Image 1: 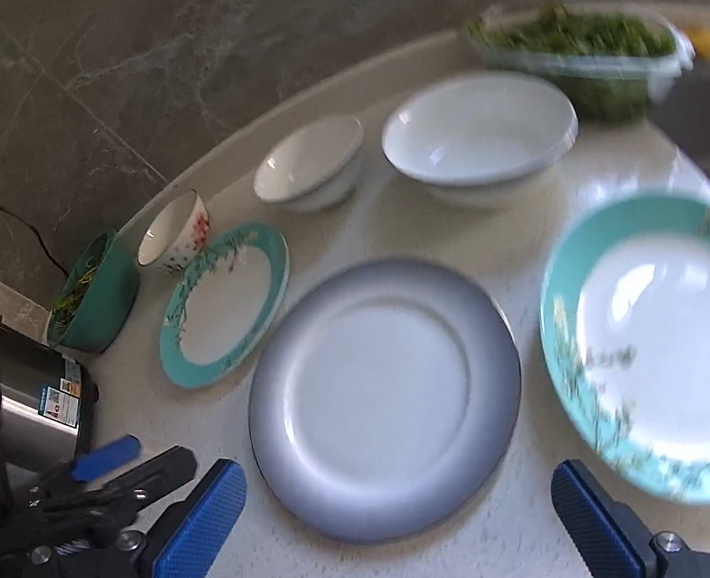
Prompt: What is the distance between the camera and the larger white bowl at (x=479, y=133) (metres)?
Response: 0.336 metres

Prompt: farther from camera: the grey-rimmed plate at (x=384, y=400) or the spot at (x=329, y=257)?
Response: the spot at (x=329, y=257)

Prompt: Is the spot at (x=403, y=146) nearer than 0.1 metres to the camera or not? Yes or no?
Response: no

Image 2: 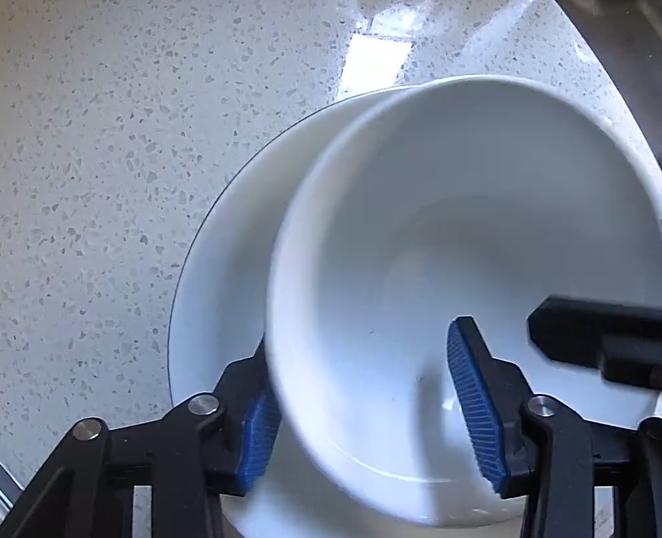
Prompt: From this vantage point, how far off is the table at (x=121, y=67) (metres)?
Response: 0.182 metres

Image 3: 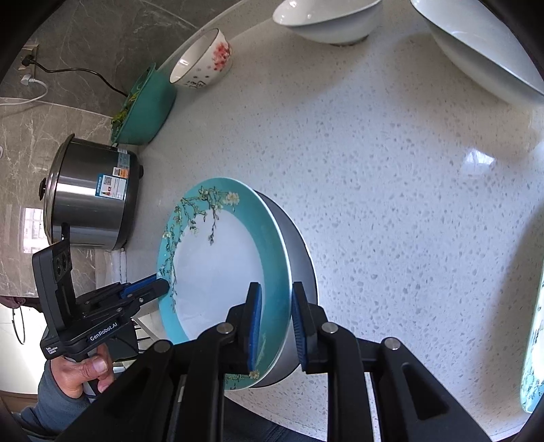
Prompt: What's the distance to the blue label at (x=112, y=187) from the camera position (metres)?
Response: 0.310 metres

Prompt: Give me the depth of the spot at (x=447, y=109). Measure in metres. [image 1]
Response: 0.367 metres

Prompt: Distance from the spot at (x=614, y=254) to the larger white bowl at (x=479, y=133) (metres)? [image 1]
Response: 0.191 metres

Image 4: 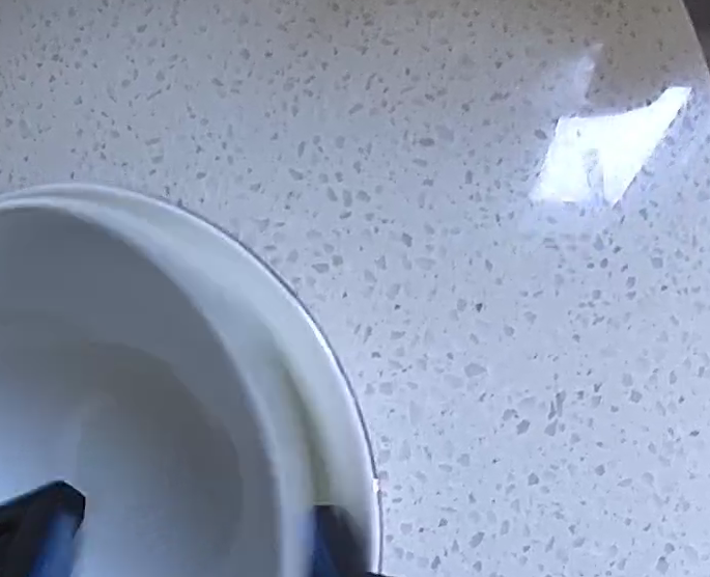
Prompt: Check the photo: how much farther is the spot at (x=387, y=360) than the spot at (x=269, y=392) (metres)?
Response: 0.051 metres

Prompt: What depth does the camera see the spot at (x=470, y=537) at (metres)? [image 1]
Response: 0.172 metres

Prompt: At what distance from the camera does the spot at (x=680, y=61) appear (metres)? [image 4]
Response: 0.179 metres

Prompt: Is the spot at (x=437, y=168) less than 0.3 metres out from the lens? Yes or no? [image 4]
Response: yes

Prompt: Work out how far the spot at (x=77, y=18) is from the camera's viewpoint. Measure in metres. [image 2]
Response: 0.179 metres

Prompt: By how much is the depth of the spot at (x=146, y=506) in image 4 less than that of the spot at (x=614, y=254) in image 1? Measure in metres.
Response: 0.081 metres

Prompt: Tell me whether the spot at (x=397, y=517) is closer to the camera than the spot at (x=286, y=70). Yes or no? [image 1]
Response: yes

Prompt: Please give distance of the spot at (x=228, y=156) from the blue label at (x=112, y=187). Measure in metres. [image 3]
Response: 0.274 metres

